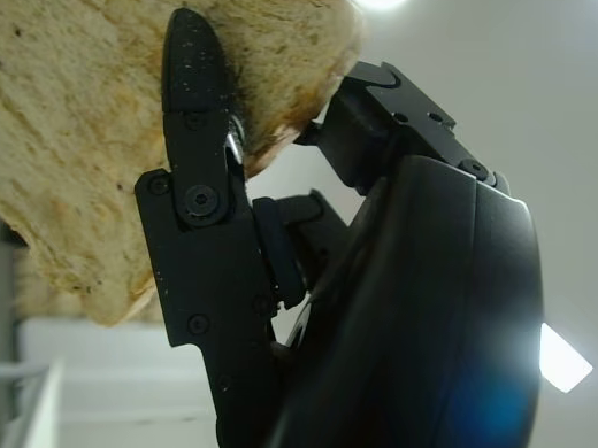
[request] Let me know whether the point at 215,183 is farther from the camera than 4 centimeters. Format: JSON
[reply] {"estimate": true}
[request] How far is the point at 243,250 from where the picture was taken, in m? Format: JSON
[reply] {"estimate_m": 0.076}
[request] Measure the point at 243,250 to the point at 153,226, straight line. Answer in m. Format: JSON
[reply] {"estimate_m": 0.021}
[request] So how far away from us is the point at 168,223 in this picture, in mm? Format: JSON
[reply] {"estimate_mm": 77}
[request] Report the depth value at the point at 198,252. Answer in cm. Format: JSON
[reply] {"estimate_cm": 7.6}
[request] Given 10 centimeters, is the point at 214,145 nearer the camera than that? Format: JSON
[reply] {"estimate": true}
